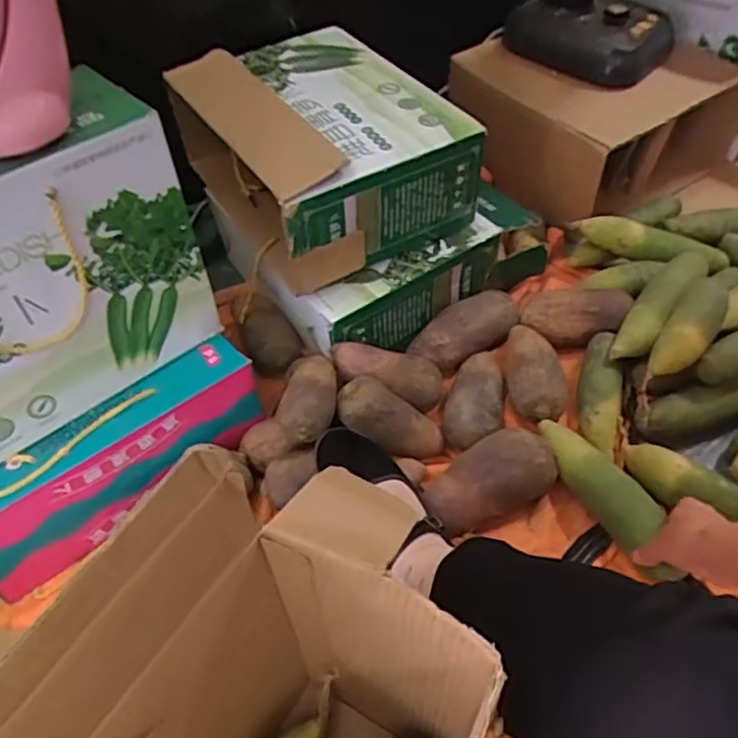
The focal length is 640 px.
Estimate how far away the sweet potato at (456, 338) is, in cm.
85.9
